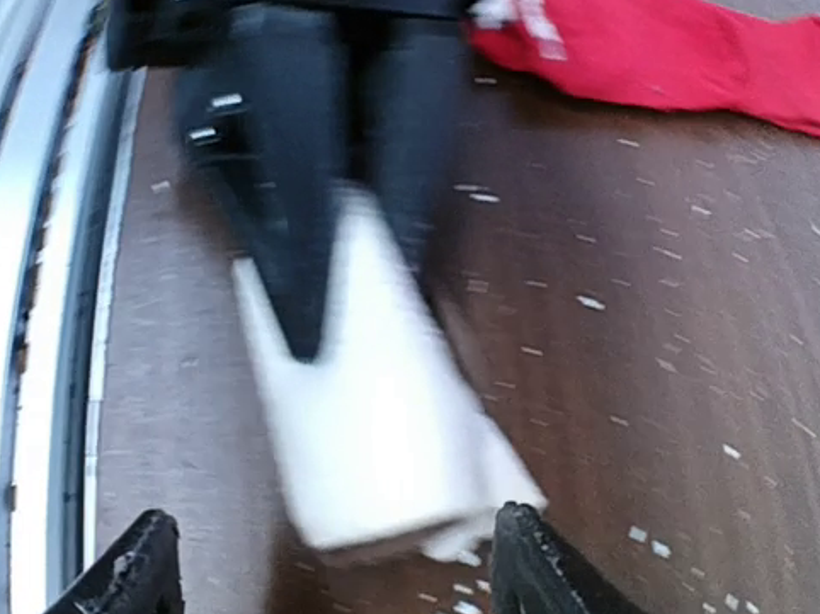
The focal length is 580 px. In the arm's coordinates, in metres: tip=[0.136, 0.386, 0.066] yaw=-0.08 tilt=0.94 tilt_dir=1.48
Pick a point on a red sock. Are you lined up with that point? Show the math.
Red sock: pixel (618, 39)
Where the gripper would land if it went straight down: (337, 540)
Gap right in the image ≈ 0.121 m
Gap up in the image ≈ 0.174 m
Image right, in the arm's axes = (cos(yaw), sin(yaw)) = (cos(-0.08), sin(-0.08)) = (0.997, -0.080)
Image up, in the arm's axes = (-sin(yaw), cos(yaw)) = (0.080, 0.997)
Move = gap right * image right + gap up * image up = 0.121 * (0.997, -0.080) + 0.174 * (0.080, 0.997) = (0.135, 0.164) m
Target = tip + move = (0.136, 0.386) + (0.135, 0.164) = (0.271, 0.550) m
Length of the move = sqrt(0.135^2 + 0.164^2) = 0.212 m
Lined up (within 0.02 m)? 0.212 >= 0.02, so no
